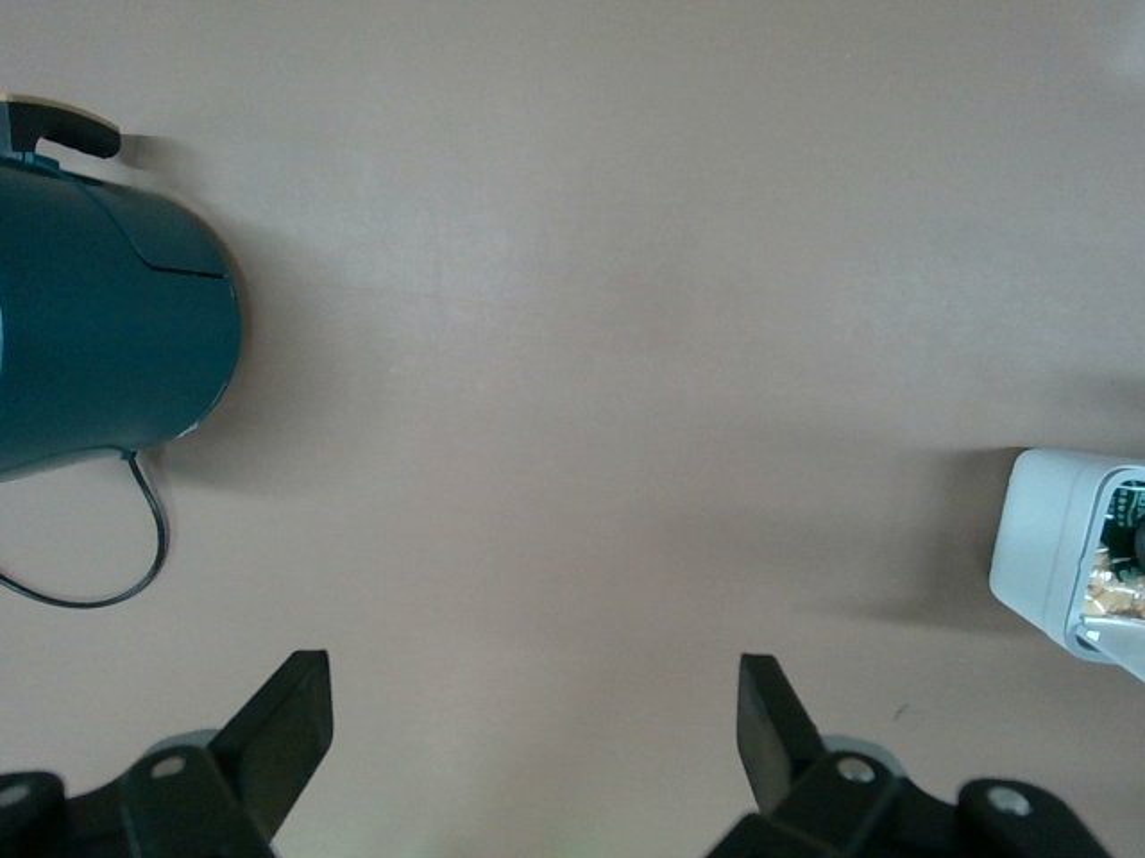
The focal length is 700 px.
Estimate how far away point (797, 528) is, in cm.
63.2
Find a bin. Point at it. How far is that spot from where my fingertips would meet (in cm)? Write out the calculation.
Where the fingertips would meet: at (534, 698), depth ≈ 16.4 cm
Bin: at (1049, 553), depth ≈ 54.2 cm
Ahead = object depth − fingertip depth = 54.2 − 16.4 = 37.8 cm
Right of the fingertips ≈ 38.2 cm
Down from the fingertips ≈ 3.0 cm
Distance = √(ahead² + right² + down²) = √(37.8² + 38.2² + 3.0²) = 53.8 cm
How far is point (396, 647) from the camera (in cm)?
66.5
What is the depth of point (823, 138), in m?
0.58
